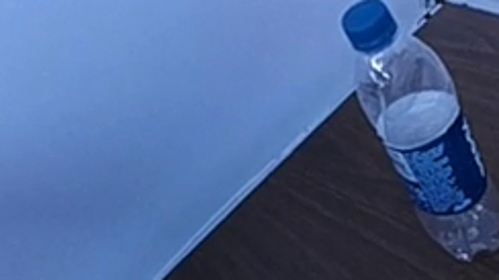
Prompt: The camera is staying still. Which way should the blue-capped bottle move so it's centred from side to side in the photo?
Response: left

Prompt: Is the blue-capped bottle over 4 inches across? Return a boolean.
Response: false

